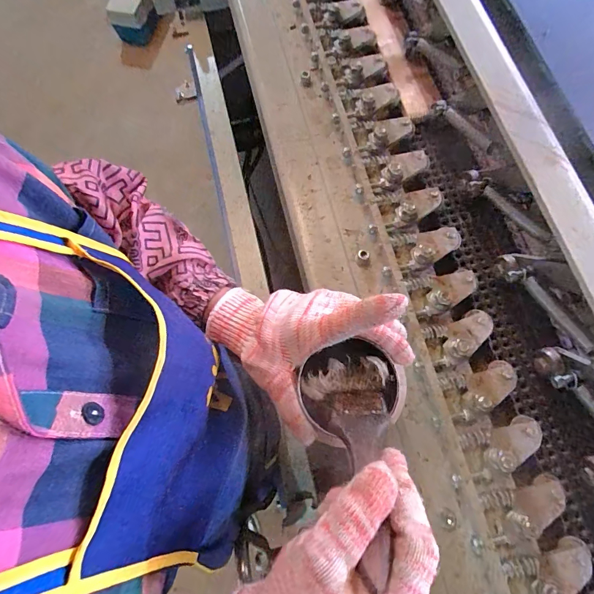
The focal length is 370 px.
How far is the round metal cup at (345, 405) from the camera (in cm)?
29.2
